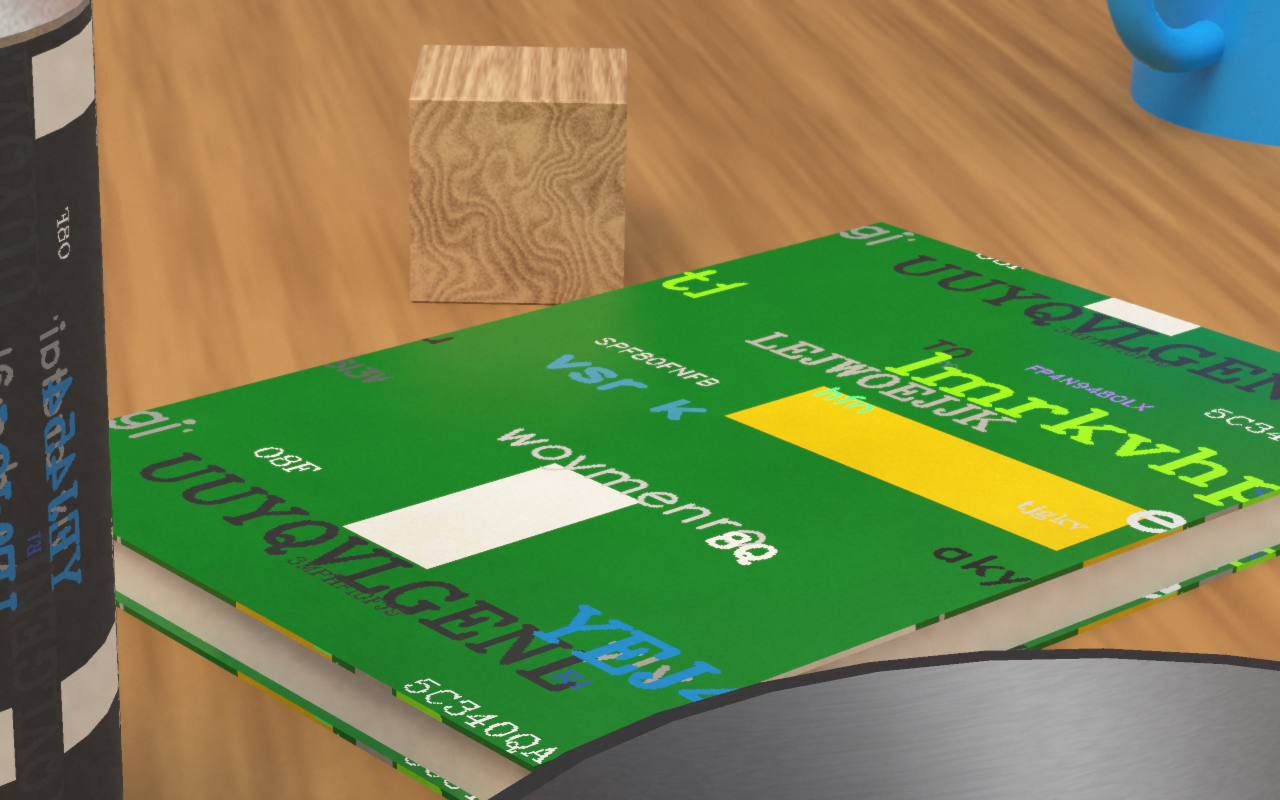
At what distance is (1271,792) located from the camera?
39.1 cm

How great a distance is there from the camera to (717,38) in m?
0.81

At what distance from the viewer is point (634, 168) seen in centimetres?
69.7

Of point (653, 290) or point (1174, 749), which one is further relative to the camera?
point (653, 290)

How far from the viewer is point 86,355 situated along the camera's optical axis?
1.102 ft

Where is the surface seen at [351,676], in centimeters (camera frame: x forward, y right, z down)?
(43.2, -3.9, 3.7)

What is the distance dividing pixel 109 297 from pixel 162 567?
6.02 inches

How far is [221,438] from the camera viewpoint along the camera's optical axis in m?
0.51

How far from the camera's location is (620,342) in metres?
0.55

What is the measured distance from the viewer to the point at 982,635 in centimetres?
45.7

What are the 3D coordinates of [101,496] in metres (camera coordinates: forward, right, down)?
(0.345, -0.058, 0.010)

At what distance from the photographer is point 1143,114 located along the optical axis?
748mm

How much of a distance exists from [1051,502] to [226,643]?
12.8 centimetres

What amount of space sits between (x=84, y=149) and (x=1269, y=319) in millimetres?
331

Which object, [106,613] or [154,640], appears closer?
[106,613]

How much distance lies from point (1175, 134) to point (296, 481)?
1.013 feet

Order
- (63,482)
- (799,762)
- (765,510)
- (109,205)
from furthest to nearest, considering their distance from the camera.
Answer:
(109,205) → (765,510) → (799,762) → (63,482)
